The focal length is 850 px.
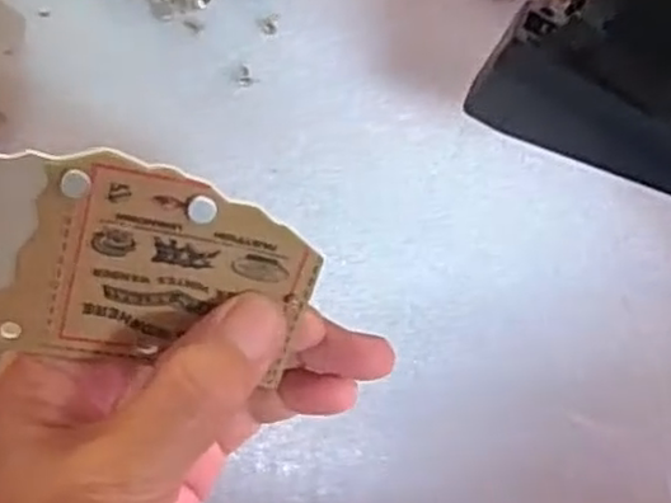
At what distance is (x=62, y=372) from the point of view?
20.6 centimetres

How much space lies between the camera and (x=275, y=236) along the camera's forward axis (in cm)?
20.9

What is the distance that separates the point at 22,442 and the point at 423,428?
0.135 meters

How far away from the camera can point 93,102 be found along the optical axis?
0.269 meters

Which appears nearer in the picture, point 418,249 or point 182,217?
point 182,217

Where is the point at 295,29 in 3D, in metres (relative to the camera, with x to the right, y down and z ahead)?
(-0.015, -0.074, 0.294)

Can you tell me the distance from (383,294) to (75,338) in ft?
0.368

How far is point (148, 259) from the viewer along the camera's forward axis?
0.204 meters

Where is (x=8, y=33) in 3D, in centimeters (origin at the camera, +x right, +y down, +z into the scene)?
(-10.5, -7.1, 26.4)

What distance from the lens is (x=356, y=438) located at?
276 millimetres

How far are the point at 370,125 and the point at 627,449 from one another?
13.5 centimetres

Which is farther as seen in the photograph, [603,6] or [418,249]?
[418,249]

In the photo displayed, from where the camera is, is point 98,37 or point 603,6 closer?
point 603,6

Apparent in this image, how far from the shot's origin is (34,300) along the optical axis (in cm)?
19.9

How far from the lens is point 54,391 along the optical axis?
201 millimetres

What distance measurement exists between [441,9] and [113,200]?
6.35 inches

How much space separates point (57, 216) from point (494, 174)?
0.161 meters

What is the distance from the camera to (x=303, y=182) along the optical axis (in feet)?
0.934

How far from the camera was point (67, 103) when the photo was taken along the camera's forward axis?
0.266 meters

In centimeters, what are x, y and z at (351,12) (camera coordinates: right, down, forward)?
(0.3, -8.0, 30.2)

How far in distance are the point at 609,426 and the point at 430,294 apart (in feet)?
0.241
